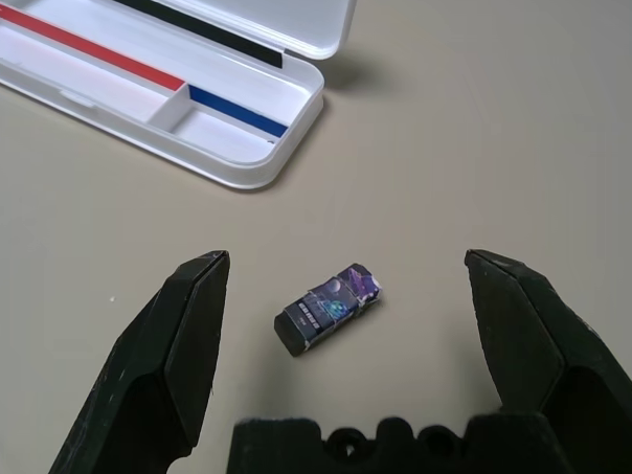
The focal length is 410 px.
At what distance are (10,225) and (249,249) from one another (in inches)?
3.88

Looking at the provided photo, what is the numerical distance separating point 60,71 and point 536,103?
27.4 centimetres

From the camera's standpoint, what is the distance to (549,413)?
8.0 cm

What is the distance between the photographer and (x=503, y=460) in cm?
5.5

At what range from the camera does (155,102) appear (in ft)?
0.707

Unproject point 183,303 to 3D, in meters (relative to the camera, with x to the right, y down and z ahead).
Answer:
(-0.029, 0.015, 0.089)

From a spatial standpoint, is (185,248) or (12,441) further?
(185,248)

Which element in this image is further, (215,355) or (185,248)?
(185,248)

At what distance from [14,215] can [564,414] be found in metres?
0.203

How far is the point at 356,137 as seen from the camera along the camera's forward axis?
220 millimetres

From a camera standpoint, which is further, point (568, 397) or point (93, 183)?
point (93, 183)

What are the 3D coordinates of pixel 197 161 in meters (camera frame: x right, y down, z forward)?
(-0.056, -0.035, 0.194)

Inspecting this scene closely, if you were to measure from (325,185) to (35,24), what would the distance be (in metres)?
0.186

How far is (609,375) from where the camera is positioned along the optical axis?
7.1 cm

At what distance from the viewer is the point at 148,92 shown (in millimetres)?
218

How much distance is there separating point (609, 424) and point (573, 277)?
5.47 inches

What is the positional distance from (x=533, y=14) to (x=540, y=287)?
305 mm

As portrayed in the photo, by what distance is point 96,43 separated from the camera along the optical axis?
0.220m

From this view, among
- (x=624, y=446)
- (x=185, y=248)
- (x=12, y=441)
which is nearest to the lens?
(x=624, y=446)

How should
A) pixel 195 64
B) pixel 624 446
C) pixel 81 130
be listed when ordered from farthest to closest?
pixel 195 64 → pixel 81 130 → pixel 624 446

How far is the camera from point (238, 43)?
233mm

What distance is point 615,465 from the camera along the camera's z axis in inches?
2.63

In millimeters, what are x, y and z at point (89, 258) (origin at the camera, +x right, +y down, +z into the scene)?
(-92, 9, 166)
